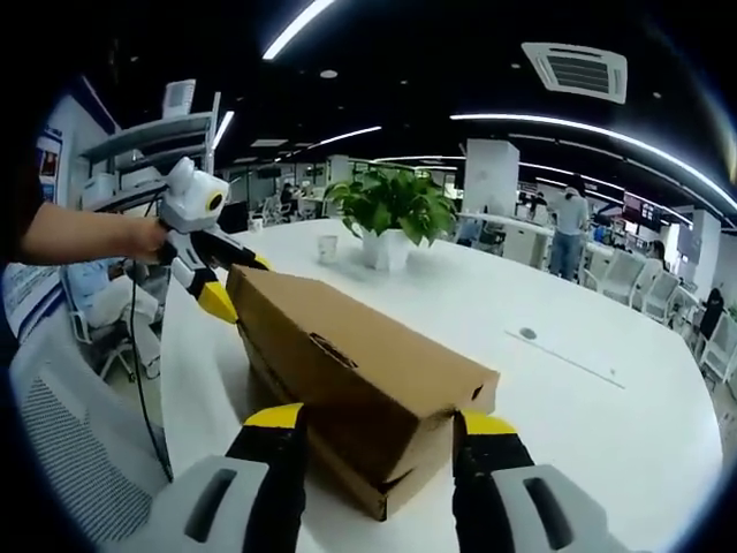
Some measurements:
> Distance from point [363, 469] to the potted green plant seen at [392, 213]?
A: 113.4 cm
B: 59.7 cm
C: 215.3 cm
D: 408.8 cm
B
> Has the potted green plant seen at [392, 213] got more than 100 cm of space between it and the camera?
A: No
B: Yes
A
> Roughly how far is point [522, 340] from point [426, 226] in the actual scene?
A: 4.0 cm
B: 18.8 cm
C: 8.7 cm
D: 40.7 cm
D
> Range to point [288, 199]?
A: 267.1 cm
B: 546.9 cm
B
